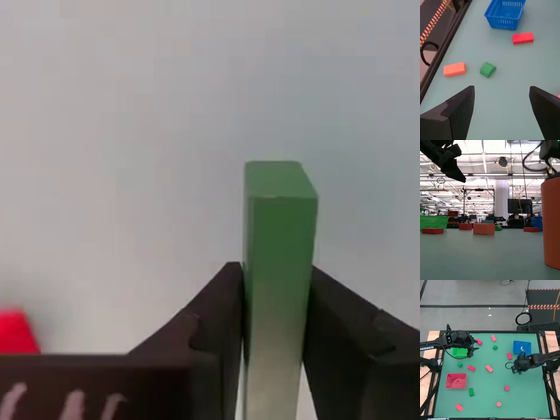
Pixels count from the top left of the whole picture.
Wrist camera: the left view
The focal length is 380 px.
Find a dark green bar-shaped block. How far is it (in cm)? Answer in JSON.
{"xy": [279, 244], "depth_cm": 7.9}
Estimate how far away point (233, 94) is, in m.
0.133
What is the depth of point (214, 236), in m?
0.152
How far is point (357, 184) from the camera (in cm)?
13.6
